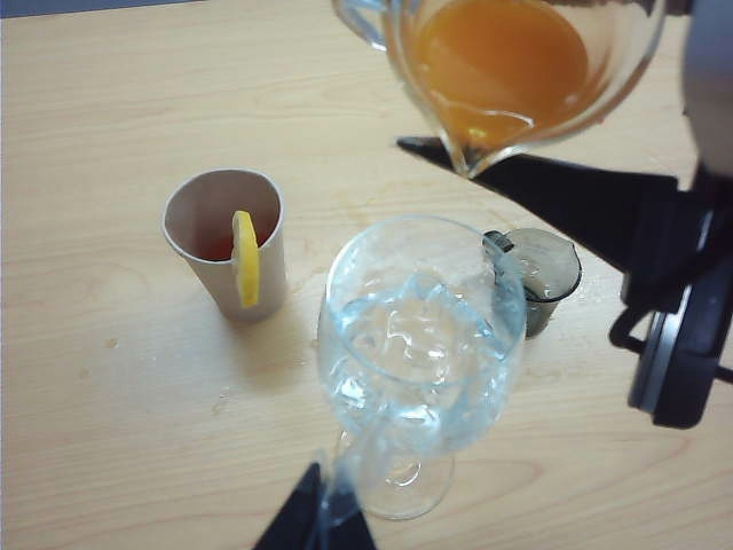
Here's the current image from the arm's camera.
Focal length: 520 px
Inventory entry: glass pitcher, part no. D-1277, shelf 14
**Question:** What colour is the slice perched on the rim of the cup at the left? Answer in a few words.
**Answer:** Yellow

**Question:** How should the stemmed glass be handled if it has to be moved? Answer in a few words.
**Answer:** Gently, keeping it upright

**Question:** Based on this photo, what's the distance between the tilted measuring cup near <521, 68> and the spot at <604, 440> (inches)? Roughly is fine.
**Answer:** 11

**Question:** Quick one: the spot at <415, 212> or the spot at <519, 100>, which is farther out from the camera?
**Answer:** spot at <415, 212>

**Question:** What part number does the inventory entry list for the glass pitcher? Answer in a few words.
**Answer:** D-1277

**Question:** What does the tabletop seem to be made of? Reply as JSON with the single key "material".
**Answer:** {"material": "wood"}

